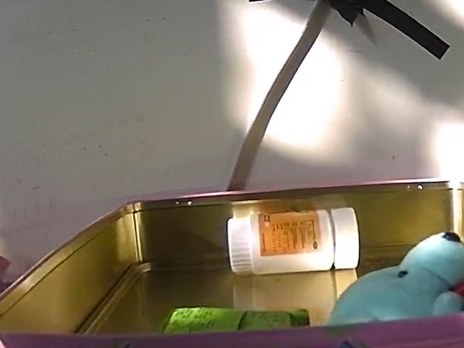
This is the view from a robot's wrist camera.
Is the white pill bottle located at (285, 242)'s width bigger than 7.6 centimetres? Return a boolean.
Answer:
false
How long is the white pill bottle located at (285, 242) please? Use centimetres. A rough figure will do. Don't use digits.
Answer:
eleven centimetres
